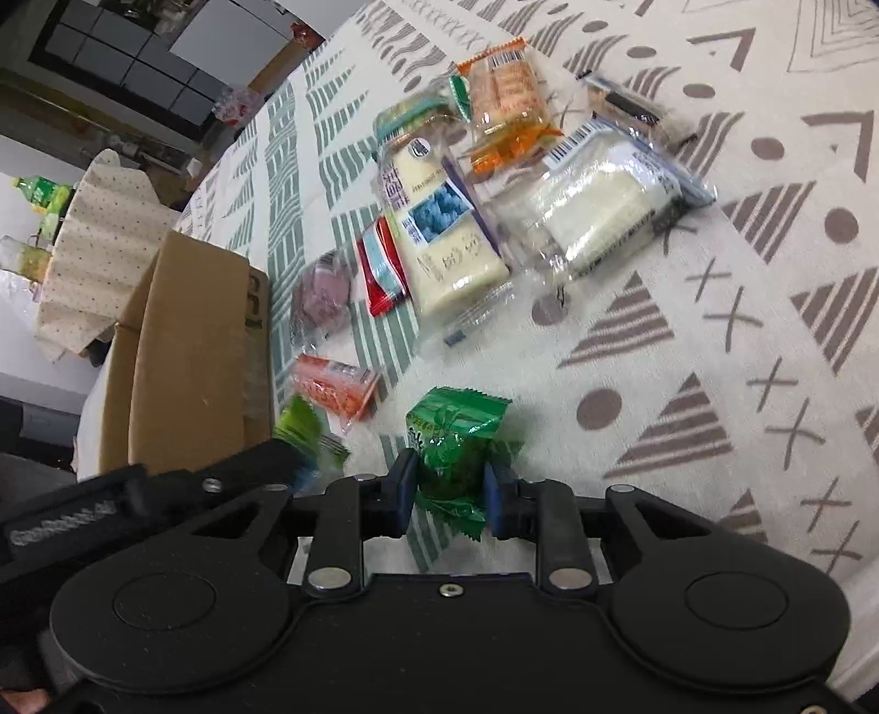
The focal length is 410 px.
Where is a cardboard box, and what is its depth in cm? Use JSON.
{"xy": [181, 395], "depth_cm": 20.2}
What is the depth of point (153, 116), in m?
2.137
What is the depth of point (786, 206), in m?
0.108
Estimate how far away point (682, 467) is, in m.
0.120
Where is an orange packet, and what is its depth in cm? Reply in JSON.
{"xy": [340, 388], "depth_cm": 19.9}
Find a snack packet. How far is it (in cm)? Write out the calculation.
Location: (453, 425)
Edge pixels: (435, 514), (462, 389)
Size in the image = √((462 − 435)² + (514 − 389)²) = 128 px
True size ≈ 4.4 cm
Distance = focal length × true size ÷ size in the image = 410 × 4.4 ÷ 128 = 14.1 cm
